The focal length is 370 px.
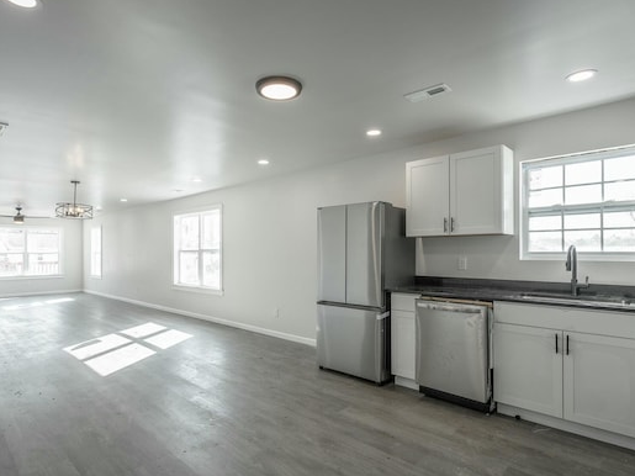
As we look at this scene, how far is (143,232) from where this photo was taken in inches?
353

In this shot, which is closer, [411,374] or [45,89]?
[45,89]

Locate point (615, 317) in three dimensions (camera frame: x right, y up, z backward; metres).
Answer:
(2.05, -0.55, -2.61)

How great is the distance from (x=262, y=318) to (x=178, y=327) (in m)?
1.62

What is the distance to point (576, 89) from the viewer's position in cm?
286

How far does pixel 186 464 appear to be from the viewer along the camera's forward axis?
2.30 meters

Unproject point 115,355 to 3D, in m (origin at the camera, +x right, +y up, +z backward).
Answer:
(-2.63, -1.53, -4.67)

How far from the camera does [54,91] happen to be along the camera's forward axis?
2706 mm

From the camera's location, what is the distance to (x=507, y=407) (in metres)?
3.09

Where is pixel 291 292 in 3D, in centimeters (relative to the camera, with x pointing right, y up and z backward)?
(-39, -82, -550)

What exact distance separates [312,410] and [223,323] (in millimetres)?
3877

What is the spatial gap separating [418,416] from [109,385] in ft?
9.86

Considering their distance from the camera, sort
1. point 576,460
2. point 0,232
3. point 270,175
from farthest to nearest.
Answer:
point 0,232, point 270,175, point 576,460

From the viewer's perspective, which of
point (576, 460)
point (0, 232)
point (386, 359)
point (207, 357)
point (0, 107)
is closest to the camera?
point (576, 460)

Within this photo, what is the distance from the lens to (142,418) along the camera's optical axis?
2.93 m

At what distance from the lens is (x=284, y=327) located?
5.60 meters

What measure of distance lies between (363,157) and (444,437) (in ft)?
10.6

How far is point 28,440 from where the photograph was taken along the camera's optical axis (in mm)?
2554

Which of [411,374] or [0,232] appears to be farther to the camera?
[0,232]

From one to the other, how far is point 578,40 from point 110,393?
4528 millimetres

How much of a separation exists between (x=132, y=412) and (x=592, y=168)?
4.48 metres

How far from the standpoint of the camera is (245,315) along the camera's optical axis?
20.5ft

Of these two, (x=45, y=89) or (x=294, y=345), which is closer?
(x=45, y=89)
